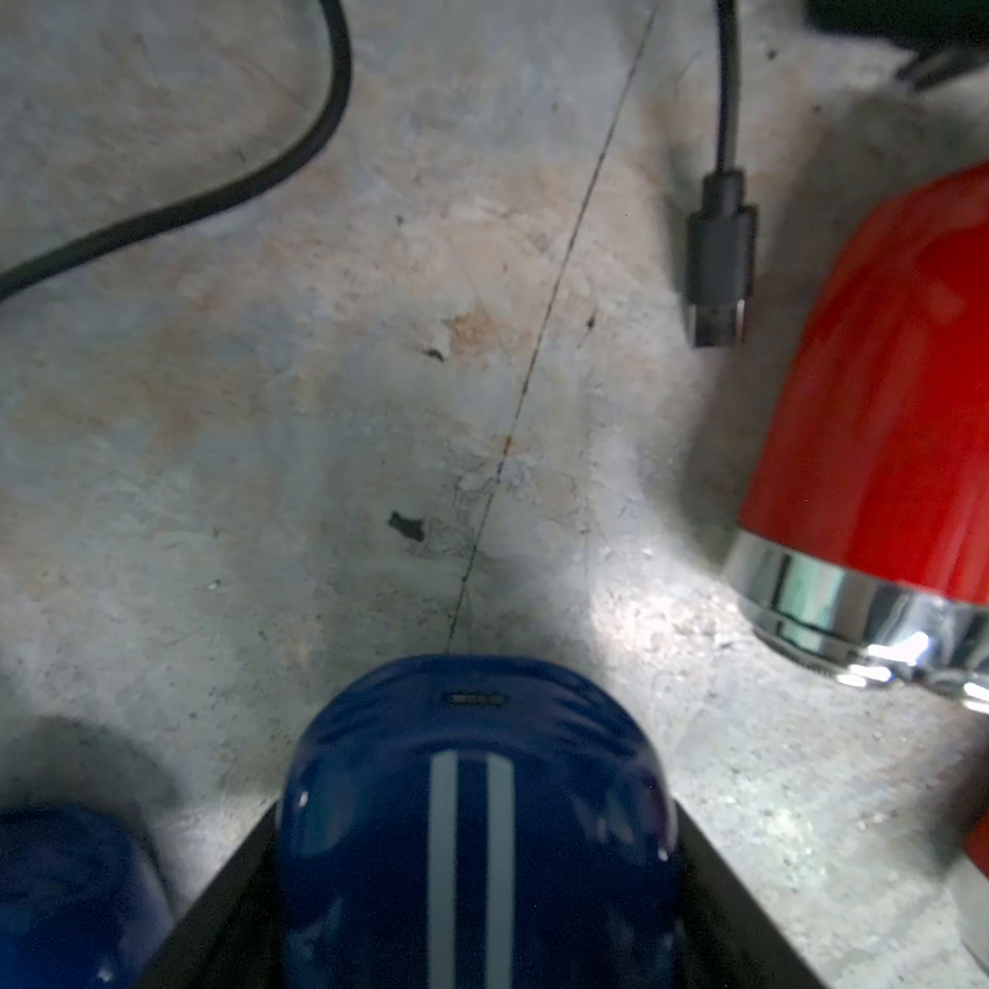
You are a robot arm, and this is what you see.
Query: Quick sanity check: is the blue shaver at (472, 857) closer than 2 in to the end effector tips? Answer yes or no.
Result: Yes.
